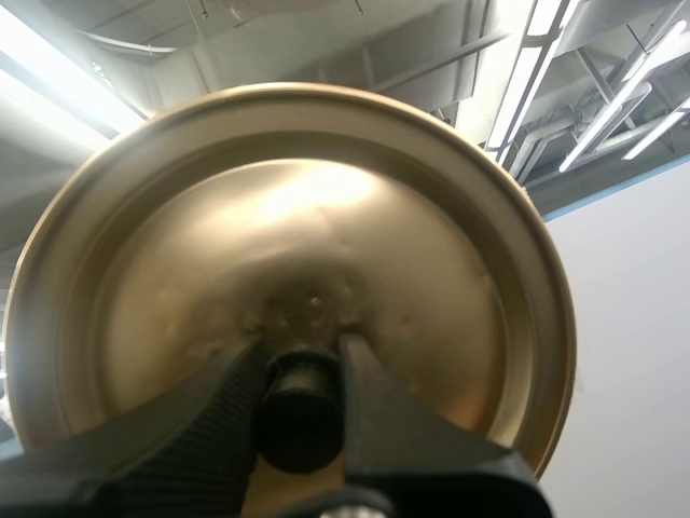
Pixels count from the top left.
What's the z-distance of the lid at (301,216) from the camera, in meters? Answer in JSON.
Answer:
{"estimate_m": 0.137}
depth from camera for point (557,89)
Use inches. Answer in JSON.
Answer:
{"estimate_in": 154.4}
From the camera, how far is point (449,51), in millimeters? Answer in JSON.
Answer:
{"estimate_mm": 2097}
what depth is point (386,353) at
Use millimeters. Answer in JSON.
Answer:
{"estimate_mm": 143}
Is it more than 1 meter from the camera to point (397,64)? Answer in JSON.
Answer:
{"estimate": true}
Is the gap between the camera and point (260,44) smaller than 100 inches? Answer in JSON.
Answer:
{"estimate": true}
